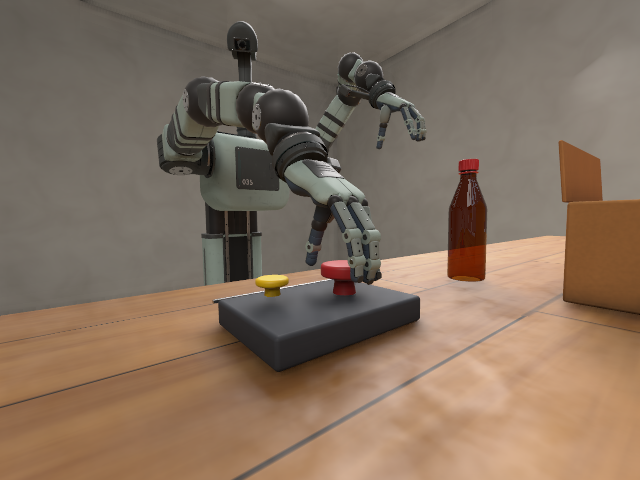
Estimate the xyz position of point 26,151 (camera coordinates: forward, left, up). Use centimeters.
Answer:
(288.0, 288.4, 87.0)

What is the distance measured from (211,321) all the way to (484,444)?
273 millimetres

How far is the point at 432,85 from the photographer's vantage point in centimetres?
373.8

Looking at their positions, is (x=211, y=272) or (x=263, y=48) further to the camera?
(x=263, y=48)

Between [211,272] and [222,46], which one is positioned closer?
[211,272]

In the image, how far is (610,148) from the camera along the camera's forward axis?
2.489 metres

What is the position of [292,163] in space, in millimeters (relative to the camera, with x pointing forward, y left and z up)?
(319, 30, 83)

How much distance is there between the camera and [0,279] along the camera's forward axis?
281.8 centimetres

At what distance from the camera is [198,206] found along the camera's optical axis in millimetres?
3881

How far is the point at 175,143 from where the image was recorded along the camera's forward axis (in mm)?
695

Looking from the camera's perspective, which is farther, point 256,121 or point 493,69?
point 493,69

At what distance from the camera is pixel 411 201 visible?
4083 millimetres

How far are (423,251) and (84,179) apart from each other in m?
4.107

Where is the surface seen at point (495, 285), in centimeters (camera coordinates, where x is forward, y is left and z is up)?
(47.9, -28.7, -7.4)

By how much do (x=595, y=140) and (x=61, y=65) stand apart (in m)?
5.155

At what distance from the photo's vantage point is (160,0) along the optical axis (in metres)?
3.077

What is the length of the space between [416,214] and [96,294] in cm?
401.4

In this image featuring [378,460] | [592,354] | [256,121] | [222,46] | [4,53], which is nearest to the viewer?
[378,460]

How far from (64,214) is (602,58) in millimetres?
5277

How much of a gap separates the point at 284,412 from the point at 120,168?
4.000 meters

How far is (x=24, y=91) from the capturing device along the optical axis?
9.349 feet

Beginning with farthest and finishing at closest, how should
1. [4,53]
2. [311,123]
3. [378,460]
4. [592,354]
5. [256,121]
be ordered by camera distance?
[311,123] → [4,53] → [256,121] → [592,354] → [378,460]

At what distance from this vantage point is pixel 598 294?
0.355 metres
